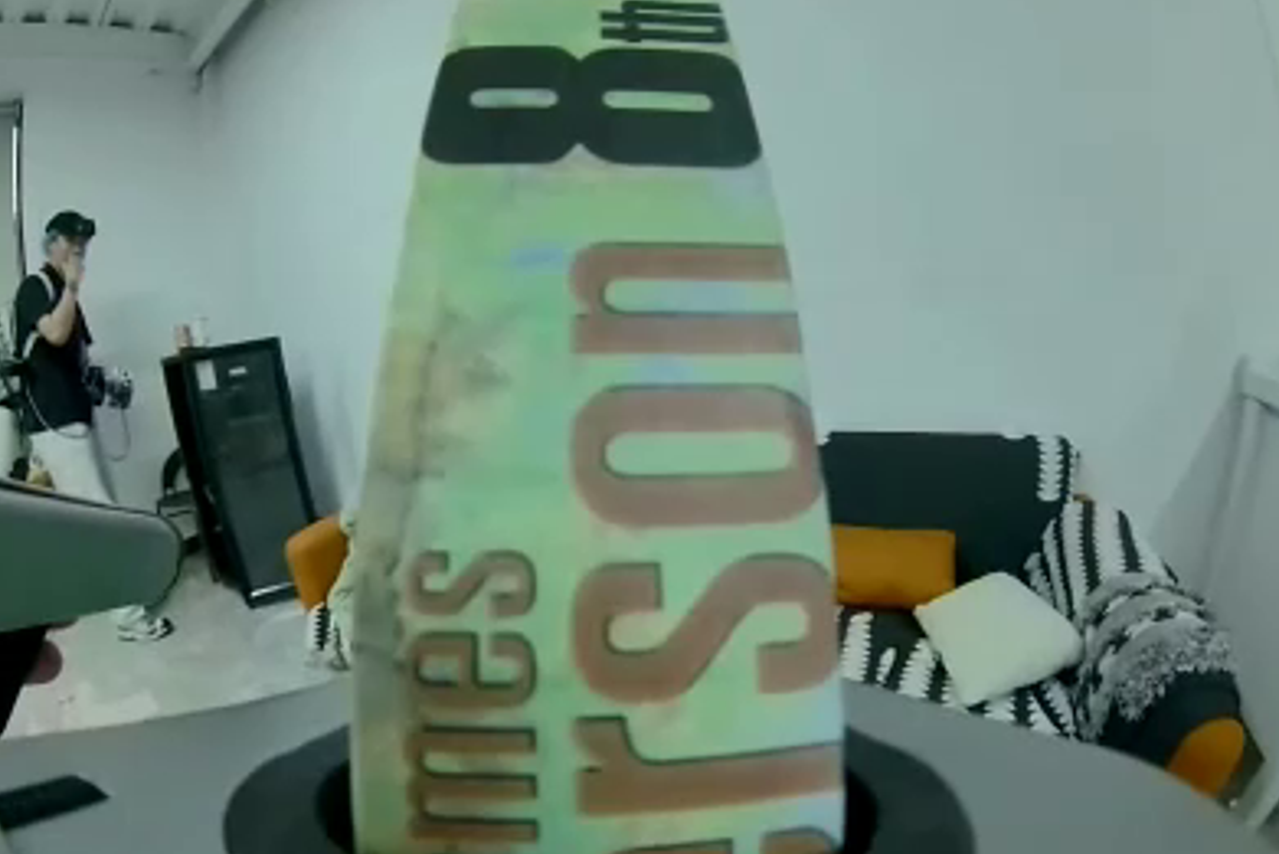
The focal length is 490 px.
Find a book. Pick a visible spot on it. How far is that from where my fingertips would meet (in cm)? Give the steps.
Where the fingertips would meet: at (563, 641), depth ≈ 10.7 cm
Book: at (610, 417), depth ≈ 6.6 cm
Ahead = object depth - fingertip depth = 6.6 - 10.7 = -4.1 cm
Right of the fingertips ≈ 0.9 cm
Down from the fingertips ≈ -5.2 cm
Total distance = √(ahead² + right² + down²) = √((-4.1)² + 0.9² + (-5.2)²) = 6.7 cm
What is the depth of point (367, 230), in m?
1.675
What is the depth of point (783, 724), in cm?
5.4
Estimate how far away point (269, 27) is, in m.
1.789
